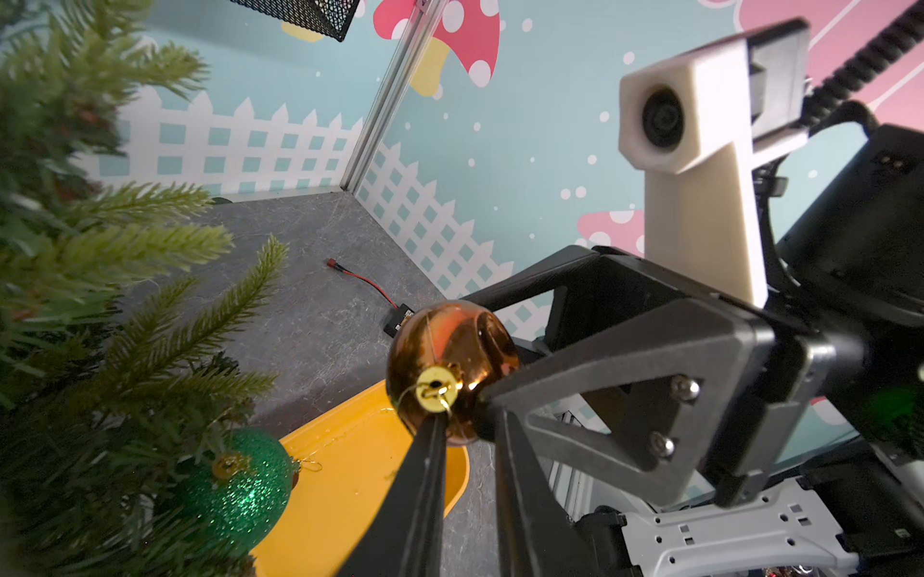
Question: offset fingertips→the orange-gold ball at pixel <454, 351>, gripper frame, all three axes
(Unit: centimeters) Answer in a sentence.
Answer: To bring the fingertips to the orange-gold ball at pixel <454, 351>, the gripper must move 0.4 centimeters left, 2.3 centimeters up and 2.0 centimeters forward.

Question: lateral offset of the yellow tray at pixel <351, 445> from the gripper fingers (centimeters)? Answer in a sentence.
Answer: Measured left/right from the fingertips, the yellow tray sits 14.7 centimeters left.

Question: Would the hand remain short of the glittery green ball at pixel <235, 491> following a 4.7 centimeters forward move along its axis?
Answer: No.

